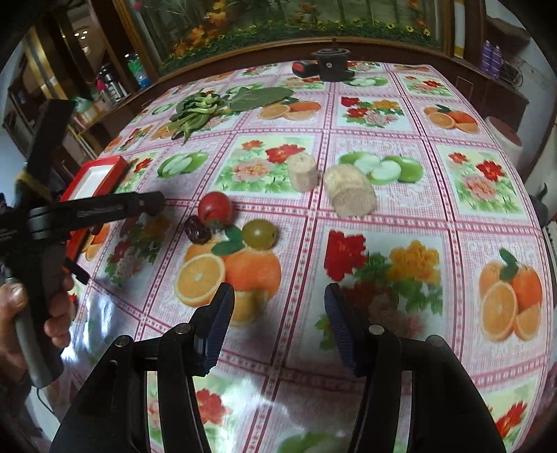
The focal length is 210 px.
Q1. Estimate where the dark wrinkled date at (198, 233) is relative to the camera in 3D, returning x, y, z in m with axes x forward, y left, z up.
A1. 0.169, 0.065, -0.001

